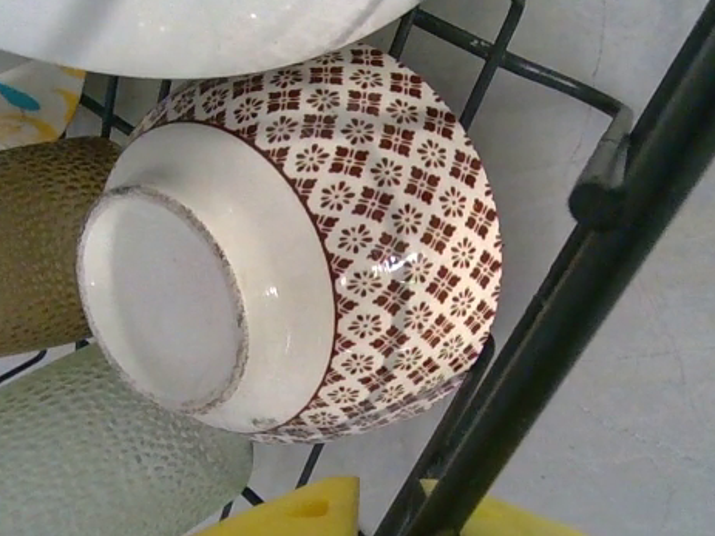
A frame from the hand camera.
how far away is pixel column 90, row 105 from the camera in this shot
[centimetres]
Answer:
~23.3 cm
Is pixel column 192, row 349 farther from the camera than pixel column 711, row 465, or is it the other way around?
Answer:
pixel column 711, row 465
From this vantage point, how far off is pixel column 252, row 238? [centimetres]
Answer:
~12.3 cm
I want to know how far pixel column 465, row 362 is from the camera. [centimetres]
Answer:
~16.0 cm
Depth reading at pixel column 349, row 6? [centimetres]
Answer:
~11.8 cm
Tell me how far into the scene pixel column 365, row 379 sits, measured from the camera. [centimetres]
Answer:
~13.8 cm
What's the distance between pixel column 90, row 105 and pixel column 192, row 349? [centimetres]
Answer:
~14.3 cm
